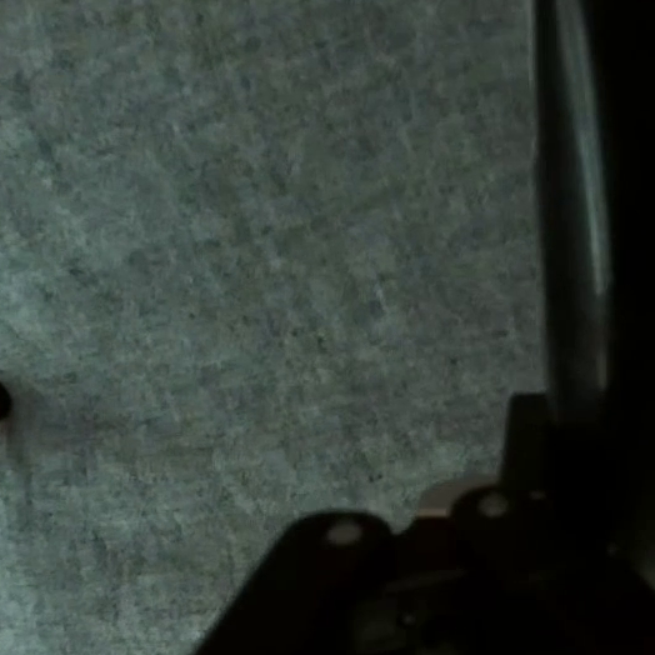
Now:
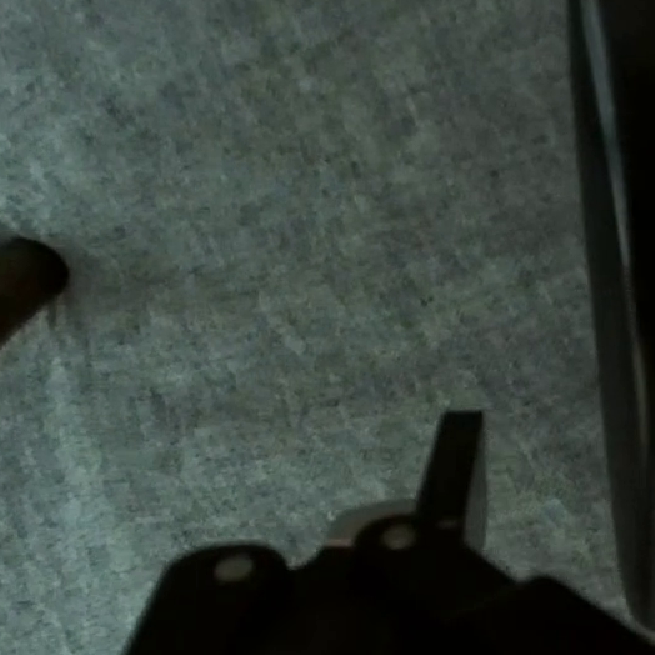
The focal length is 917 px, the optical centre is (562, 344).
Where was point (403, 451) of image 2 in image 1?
hidden
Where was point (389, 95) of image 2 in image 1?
[358, 280]
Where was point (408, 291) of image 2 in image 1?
[358, 466]
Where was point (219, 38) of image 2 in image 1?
[191, 215]
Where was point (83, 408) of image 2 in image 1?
[20, 546]
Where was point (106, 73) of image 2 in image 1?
[71, 236]
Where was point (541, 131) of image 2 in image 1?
[505, 324]
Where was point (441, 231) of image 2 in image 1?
[403, 407]
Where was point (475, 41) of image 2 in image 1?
[445, 240]
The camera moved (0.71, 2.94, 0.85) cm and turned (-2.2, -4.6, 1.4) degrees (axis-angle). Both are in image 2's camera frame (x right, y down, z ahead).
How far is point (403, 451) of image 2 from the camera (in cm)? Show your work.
Same point in image 1: hidden, so can't triangulate
Estimated depth: about 21.6 cm
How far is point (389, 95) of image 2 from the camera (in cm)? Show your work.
Same point in image 1: (358, 280)
Lens distortion: small
With the camera's turn undone = (358, 280) rotated by (2.2, 4.6, -1.4) degrees = (432, 250)
Parallax in y = 250 - 95 = 155 px
Pixels from centre = 250 - 344 = -94 px
Depth = (focal length * move down - pixels from centre * move ahead) / parallax = (917 * 2.94 - (-94) * 0.85) / 155 = (2695.98 - (-79.9)) / 155 = 2775.88 / 155 = 17.9 cm
